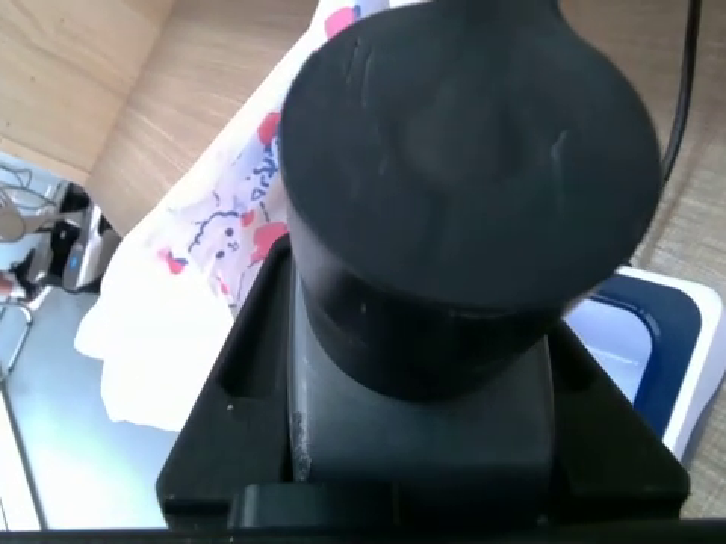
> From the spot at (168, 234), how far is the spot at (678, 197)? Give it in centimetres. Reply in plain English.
The straight-line distance between the spot at (168, 234) and the spot at (678, 197) is 30.8 centimetres.
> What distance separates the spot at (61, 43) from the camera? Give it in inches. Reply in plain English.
The depth of the spot at (61, 43) is 23.8 inches.
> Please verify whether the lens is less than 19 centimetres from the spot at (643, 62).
nope
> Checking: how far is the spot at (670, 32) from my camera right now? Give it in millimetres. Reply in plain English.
The distance from the camera to the spot at (670, 32) is 248 millimetres.
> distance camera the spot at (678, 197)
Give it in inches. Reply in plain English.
The z-distance from the camera to the spot at (678, 197) is 8.9 inches.
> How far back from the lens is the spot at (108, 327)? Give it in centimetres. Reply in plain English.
Seen from the camera, the spot at (108, 327) lies at a depth of 28.4 centimetres.
